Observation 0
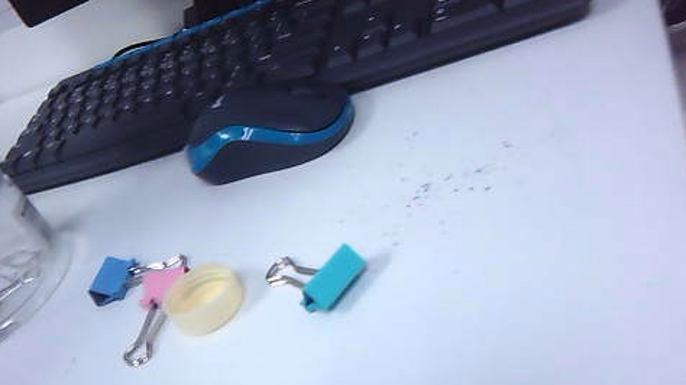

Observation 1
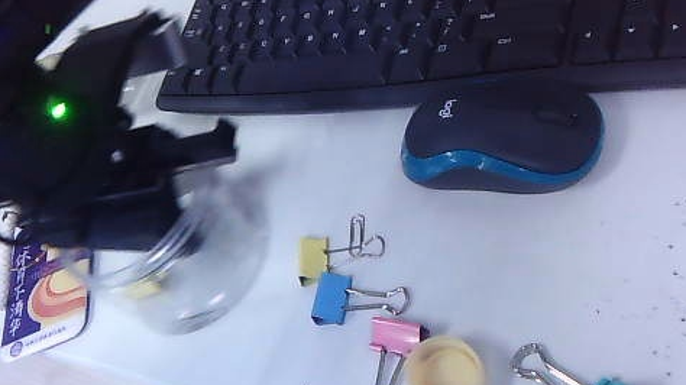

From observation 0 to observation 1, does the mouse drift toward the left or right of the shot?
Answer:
right
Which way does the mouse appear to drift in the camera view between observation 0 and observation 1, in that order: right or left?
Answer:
right
